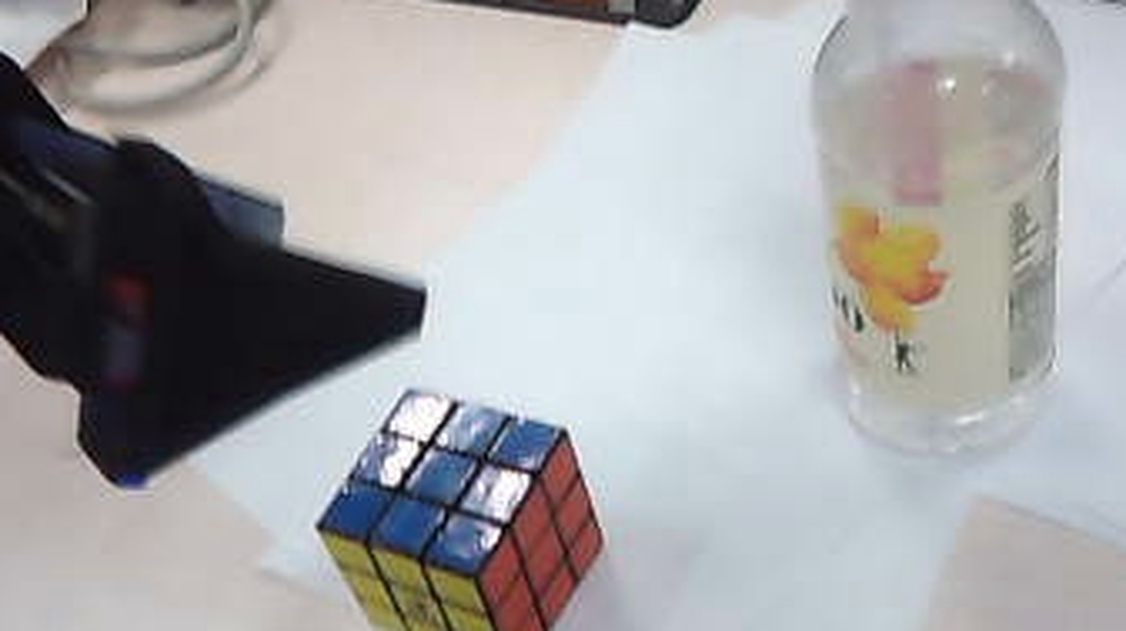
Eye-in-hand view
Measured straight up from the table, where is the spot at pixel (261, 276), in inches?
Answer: Its height is 7.8 in.
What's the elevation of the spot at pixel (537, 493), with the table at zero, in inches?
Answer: Its height is 2.1 in.
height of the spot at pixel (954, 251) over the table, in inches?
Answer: Its height is 3.6 in.
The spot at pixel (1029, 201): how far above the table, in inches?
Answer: Its height is 3.8 in.
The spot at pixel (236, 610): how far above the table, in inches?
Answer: It's 0.0 in up.
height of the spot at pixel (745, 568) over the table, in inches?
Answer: It's 0.0 in up.
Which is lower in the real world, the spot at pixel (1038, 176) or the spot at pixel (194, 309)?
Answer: It's the spot at pixel (1038, 176).
